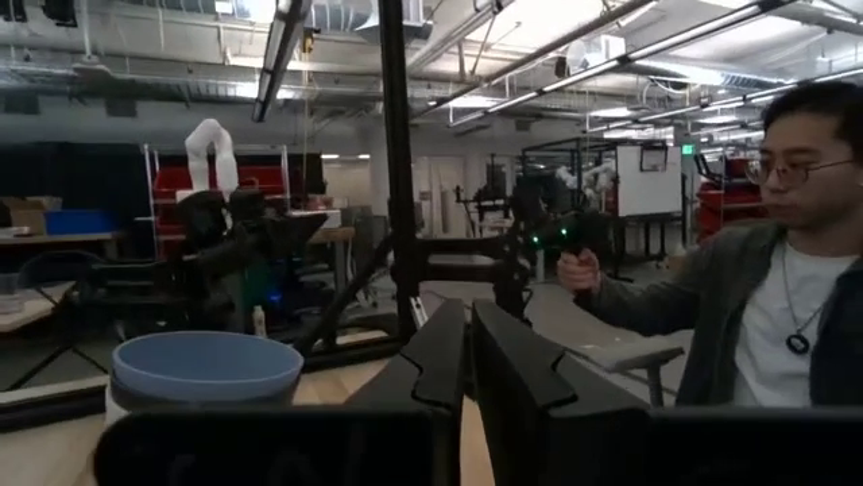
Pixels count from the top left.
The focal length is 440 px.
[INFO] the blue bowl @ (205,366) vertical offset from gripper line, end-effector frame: Down by 7.8 inches
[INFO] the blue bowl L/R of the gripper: Left
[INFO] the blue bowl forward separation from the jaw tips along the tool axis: 10.2 inches
